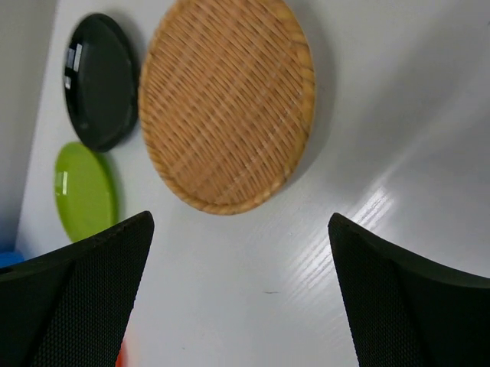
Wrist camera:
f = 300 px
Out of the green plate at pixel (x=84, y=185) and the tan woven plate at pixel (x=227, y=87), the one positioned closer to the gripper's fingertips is the tan woven plate.
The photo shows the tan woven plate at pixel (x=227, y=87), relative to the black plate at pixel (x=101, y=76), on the right.
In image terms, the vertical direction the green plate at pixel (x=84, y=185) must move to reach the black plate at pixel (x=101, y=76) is up.
